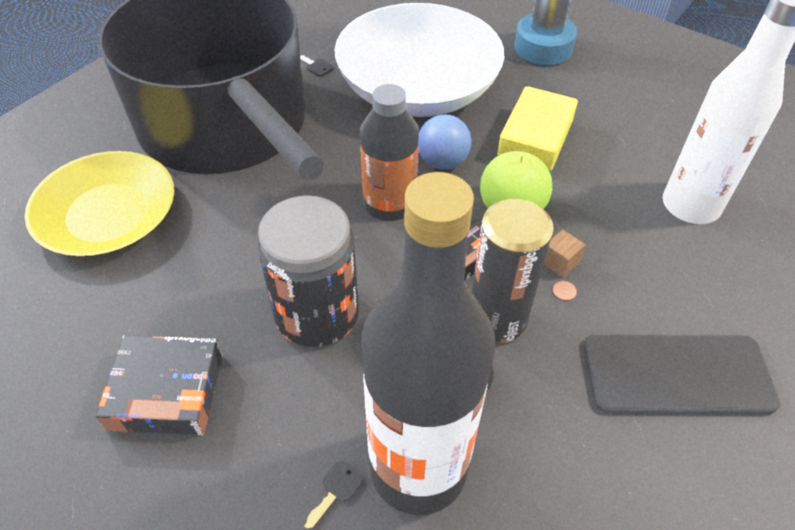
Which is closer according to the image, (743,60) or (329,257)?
(329,257)

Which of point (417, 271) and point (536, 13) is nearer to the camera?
point (417, 271)

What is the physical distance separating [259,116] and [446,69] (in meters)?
0.322

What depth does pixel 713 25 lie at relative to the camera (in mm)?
2188

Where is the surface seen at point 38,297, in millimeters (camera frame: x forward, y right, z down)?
(635, -331, 30)

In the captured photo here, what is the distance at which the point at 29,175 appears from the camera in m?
0.734

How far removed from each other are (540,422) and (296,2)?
26.57 inches

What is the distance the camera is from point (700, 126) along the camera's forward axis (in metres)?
0.631

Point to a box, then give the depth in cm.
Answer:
(161, 385), 54.9 cm

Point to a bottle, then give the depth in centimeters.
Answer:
(733, 121), 59.9 centimeters

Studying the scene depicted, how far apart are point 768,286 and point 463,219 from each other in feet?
1.566

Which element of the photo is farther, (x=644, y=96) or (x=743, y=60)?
(x=644, y=96)

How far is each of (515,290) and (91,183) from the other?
1.509ft

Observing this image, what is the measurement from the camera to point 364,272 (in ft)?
2.153

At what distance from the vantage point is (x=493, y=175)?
2.169 ft

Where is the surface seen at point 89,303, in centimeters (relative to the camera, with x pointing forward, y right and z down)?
(63.2, -28.3, 3.5)

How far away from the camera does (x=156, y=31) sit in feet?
2.573

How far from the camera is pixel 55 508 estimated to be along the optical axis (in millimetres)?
516

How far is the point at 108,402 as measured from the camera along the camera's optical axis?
539 millimetres
